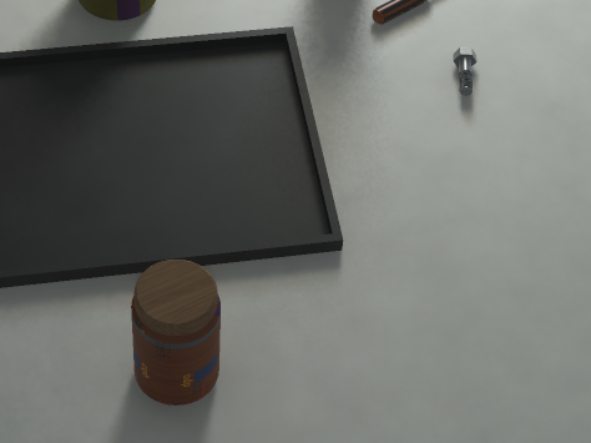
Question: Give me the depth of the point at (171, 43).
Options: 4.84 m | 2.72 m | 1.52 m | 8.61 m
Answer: 1.52 m

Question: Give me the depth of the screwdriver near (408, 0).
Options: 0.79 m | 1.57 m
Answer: 1.57 m

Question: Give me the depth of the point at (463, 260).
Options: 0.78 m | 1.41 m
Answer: 1.41 m

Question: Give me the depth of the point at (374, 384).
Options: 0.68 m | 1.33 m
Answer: 1.33 m

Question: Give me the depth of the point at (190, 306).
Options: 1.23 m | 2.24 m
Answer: 1.23 m

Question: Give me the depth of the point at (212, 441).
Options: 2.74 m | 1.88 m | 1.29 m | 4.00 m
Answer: 1.29 m

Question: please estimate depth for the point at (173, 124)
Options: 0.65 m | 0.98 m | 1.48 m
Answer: 1.48 m

